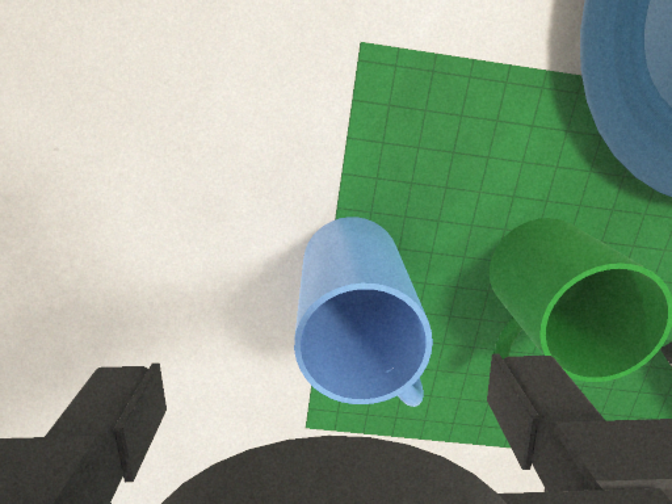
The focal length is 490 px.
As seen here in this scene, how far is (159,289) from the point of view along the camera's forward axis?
338 mm

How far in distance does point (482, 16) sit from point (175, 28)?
0.179m

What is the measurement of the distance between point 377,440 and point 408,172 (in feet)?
0.880

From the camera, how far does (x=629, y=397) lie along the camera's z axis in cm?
37.7

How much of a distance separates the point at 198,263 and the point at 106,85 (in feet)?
0.403

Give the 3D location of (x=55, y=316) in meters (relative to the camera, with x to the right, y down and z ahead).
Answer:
(-0.198, 0.046, 0.343)

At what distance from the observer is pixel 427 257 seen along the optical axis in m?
0.334

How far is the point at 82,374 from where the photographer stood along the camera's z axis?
360 millimetres

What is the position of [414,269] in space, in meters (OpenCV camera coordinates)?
(0.054, 0.012, 0.337)

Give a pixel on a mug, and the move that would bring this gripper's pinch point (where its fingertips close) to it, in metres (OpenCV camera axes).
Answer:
(362, 323), offset (0.019, 0.014, 0.193)

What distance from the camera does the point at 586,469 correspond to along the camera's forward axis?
0.081 m

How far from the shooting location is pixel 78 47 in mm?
285

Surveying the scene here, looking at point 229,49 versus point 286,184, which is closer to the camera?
point 229,49

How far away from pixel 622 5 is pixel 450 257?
176 millimetres

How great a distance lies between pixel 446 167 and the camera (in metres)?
0.314

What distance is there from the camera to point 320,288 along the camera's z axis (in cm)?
23.1

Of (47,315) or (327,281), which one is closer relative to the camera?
(327,281)

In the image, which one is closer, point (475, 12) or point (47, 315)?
point (475, 12)
